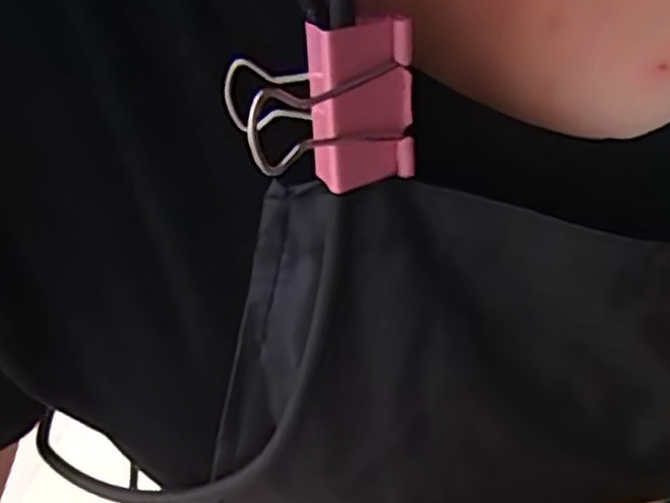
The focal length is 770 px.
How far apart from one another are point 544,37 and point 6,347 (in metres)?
0.152

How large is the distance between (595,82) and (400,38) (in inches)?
1.81

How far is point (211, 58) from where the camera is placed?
0.168 m

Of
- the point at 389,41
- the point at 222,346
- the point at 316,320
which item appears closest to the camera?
the point at 389,41

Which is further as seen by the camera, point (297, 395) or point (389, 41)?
point (297, 395)

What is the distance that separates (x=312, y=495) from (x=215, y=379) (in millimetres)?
44

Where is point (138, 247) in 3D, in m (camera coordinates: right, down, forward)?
(-0.047, -0.001, 0.189)

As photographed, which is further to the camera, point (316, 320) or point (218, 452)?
point (218, 452)

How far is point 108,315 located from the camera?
0.647 feet

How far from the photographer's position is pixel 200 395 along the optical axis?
20.2cm

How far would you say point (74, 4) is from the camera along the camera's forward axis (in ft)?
0.547

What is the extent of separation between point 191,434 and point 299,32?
0.109 m

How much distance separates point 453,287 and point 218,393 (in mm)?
67

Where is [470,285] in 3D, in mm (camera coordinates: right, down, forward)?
(32, 8, 180)

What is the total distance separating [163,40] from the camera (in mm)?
169

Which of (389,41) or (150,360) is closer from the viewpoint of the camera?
(389,41)

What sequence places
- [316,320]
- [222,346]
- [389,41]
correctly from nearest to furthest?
1. [389,41]
2. [316,320]
3. [222,346]

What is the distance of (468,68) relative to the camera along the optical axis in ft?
0.580

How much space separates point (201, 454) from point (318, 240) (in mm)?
73

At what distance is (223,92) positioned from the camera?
0.168 meters

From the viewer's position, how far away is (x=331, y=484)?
20.9 centimetres

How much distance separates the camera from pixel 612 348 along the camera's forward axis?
0.605 feet

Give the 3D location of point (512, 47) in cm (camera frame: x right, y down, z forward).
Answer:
(4.0, -4.6, 17.4)
